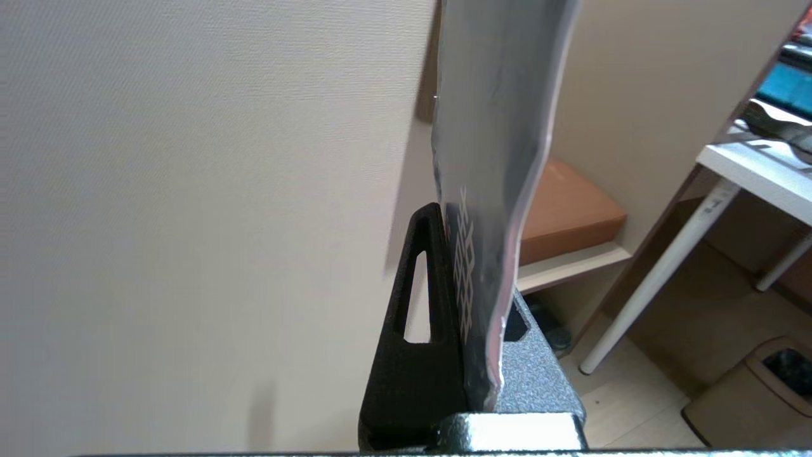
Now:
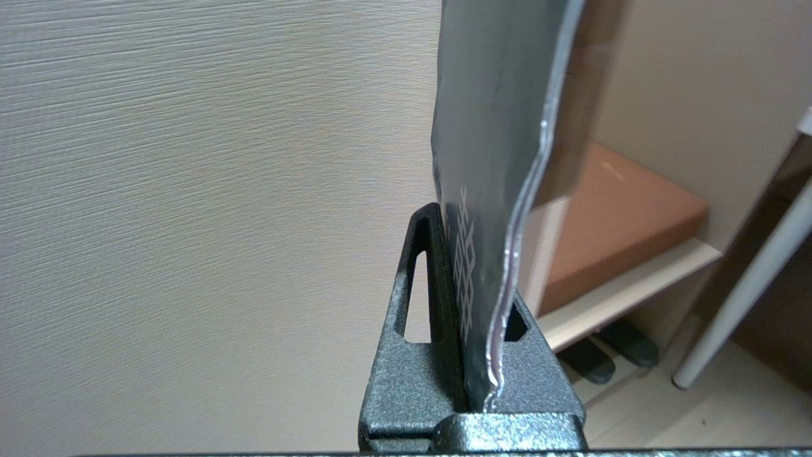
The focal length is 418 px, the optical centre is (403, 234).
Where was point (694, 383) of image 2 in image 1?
[596, 369]
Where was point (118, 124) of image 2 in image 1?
out of view
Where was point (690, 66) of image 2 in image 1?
[628, 97]
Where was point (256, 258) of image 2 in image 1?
[297, 103]
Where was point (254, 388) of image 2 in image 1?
[269, 204]
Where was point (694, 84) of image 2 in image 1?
[629, 112]
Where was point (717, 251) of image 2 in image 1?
[628, 254]
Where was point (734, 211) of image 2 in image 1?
[644, 221]
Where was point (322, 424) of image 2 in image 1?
[303, 259]
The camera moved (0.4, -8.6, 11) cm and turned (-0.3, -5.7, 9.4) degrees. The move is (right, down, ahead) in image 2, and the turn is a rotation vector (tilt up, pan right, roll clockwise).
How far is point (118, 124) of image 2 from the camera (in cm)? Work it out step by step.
Same point in image 1: out of view, so can't triangulate
Depth by eye ≈ 12.1 cm
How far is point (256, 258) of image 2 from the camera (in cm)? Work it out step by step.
Same point in image 1: (297, 103)
Lens distortion: small
With the camera's turn undone = (297, 103) rotated by (0.3, 5.7, -9.4) degrees = (320, 119)
Shift in y = 119 - 258 = -139 px
Pixels from centre = 119 - 234 = -115 px
Depth = (focal length · move down - pixels from centre · move ahead) / shift = (418 · (-8.6) - (-115) · 11) / (-139) = (-3594.8 - (-1265)) / (-139) = -2329.8 / (-139) = 16.8 cm
